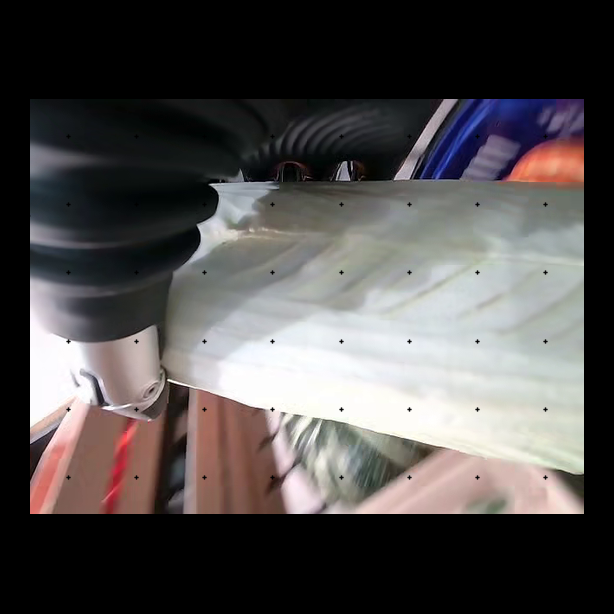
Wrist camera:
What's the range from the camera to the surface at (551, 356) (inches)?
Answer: 3.4
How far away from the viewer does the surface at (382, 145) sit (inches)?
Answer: 2.9
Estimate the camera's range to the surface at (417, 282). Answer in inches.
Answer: 3.7
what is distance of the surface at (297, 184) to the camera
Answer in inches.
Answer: 3.6
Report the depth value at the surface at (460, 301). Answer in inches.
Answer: 3.8
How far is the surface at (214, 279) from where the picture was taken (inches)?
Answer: 3.7
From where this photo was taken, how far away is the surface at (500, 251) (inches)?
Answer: 4.1
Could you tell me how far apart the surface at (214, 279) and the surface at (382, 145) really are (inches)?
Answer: 2.5
